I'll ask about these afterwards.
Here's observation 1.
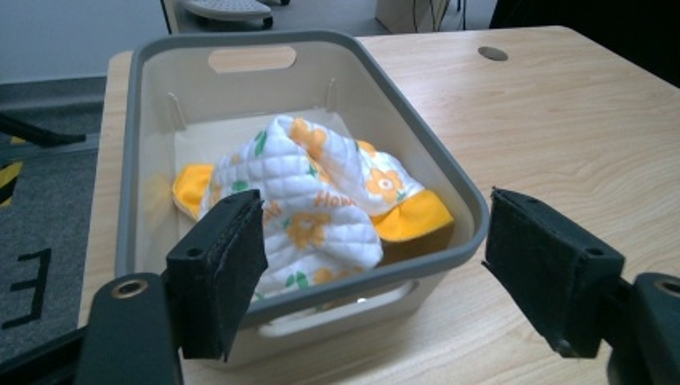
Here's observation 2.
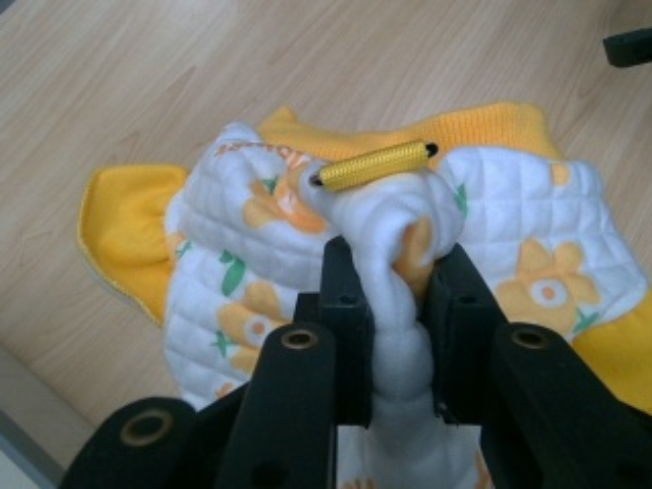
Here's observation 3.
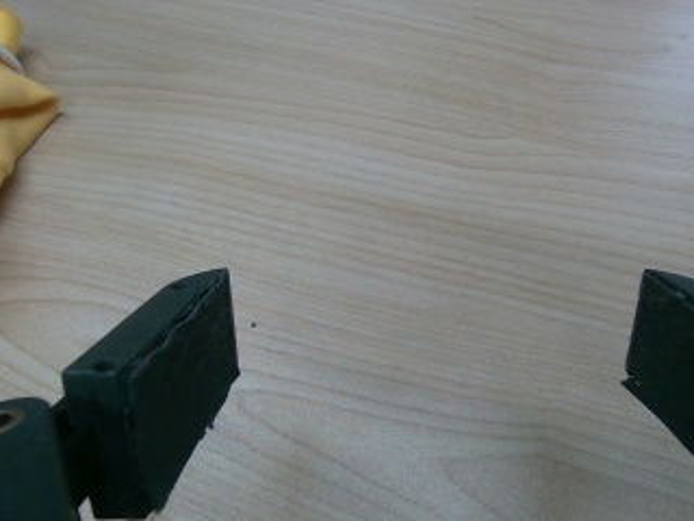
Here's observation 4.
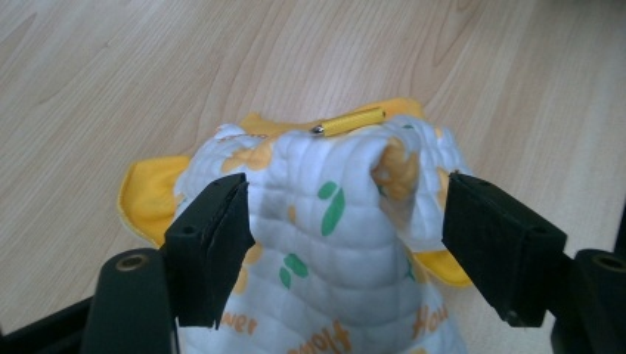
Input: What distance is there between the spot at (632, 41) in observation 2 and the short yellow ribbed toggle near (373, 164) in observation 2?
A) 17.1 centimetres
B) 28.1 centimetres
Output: B
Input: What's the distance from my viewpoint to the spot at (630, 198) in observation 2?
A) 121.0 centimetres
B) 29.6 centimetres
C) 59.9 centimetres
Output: B
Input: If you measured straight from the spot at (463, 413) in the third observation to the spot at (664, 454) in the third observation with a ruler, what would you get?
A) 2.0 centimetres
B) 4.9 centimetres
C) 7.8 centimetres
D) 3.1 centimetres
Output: B
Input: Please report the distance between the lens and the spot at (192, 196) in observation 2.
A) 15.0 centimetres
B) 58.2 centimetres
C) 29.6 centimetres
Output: A
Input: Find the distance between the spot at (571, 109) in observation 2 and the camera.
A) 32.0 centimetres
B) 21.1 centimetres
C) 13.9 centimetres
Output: A
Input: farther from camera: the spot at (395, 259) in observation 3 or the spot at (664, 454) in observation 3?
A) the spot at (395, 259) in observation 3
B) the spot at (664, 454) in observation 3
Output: A
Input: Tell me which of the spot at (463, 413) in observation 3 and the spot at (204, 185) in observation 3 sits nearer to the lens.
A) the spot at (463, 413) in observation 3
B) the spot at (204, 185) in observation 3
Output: A
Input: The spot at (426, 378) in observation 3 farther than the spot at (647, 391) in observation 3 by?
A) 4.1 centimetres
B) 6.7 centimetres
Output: A
